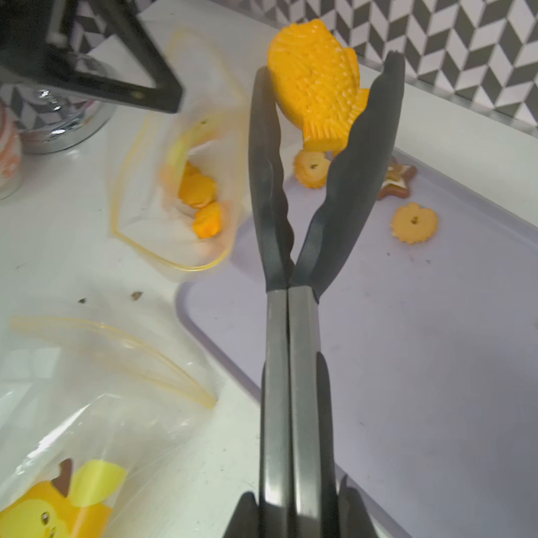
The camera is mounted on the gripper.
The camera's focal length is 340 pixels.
Suppose the image is mirrored across its vertical midline. Is the orange cookie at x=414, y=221 then left or right of centre? Answer: left
If an object at the centre and the orange cookie were listed from right to left, would the orange cookie be listed after or before the centre object? Answer: before
